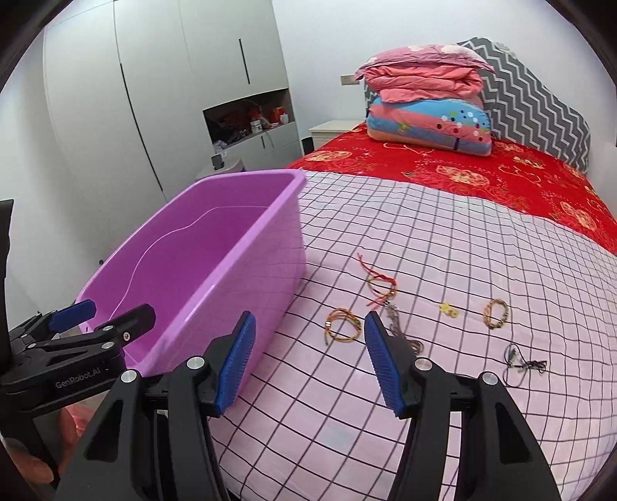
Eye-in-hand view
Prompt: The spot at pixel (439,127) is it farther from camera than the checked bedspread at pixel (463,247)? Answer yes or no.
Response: Yes

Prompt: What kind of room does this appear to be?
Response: It looks like a bedroom, with a bed and tall white cupboards.

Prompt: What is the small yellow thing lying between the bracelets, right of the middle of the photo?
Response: A small yellow flower-like piece

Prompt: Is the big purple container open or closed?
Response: The purple container is open on the side facing up.

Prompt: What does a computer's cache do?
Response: It keeps recently or often used data close at hand so it can be reached faster.

